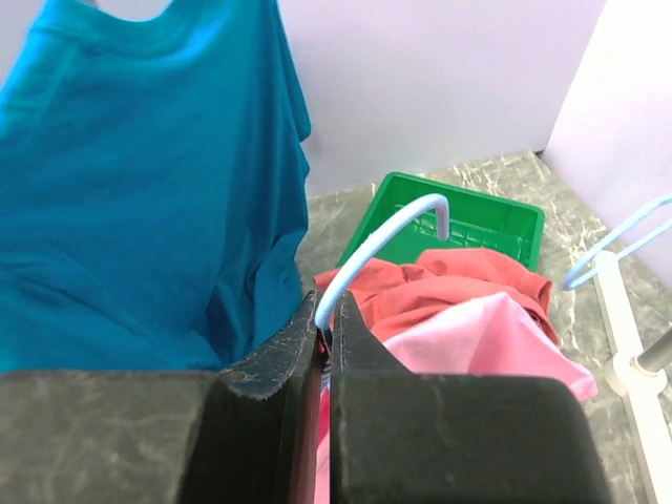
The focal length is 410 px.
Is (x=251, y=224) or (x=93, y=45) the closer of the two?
(x=93, y=45)

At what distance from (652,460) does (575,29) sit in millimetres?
606

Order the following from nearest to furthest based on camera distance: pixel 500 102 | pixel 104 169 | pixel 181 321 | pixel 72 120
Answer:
pixel 72 120 < pixel 104 169 < pixel 181 321 < pixel 500 102

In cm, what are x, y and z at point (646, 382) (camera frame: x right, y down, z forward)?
(34.8, 15.3, 47.0)

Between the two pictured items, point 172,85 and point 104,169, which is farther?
point 172,85

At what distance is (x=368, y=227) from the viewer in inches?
23.67

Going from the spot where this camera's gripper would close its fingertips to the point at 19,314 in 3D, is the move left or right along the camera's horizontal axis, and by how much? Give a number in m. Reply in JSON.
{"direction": "left", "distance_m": 0.156}

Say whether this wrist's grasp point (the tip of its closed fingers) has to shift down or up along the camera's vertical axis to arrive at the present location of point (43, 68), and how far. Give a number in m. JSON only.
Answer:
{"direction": "up", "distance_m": 0.106}

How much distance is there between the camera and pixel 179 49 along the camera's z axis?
0.951 ft

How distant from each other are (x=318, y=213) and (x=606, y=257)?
445mm

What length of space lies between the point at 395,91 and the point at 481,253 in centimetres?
28.9

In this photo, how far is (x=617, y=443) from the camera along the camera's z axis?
45.6cm

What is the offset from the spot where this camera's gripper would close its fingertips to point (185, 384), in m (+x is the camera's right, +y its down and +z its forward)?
(-0.008, -0.008, -0.116)

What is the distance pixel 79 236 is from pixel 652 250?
73.6 centimetres

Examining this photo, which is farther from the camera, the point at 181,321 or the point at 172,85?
the point at 181,321

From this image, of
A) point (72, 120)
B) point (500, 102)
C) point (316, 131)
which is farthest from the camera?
point (500, 102)

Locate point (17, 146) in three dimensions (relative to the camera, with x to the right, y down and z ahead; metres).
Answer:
(-0.153, -0.049, 0.191)

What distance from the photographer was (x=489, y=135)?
749 millimetres

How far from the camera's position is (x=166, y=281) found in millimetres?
353

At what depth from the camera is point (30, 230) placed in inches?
8.14

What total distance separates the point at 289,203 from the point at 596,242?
48.4 cm

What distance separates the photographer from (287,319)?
534mm

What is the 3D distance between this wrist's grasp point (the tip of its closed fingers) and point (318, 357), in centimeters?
5.0

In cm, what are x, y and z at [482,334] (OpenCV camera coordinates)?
(9.8, 6.0, 29.1)

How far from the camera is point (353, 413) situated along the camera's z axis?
3.2 centimetres

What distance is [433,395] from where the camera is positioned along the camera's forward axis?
3.3cm

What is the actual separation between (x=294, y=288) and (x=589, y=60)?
0.601 m
